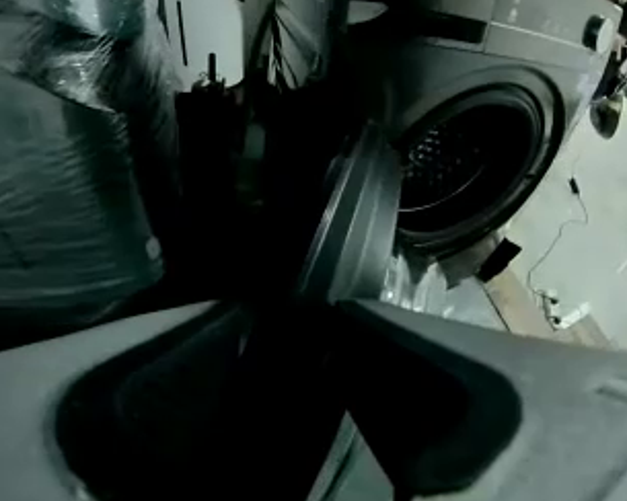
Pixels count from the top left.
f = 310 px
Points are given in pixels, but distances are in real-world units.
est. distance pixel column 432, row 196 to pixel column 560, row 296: 121 cm.
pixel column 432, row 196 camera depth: 70 cm.
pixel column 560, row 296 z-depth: 138 cm.
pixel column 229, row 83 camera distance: 108 cm.
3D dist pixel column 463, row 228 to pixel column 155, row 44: 76 cm.
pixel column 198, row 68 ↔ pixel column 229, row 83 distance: 16 cm.
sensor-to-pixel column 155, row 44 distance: 43 cm.
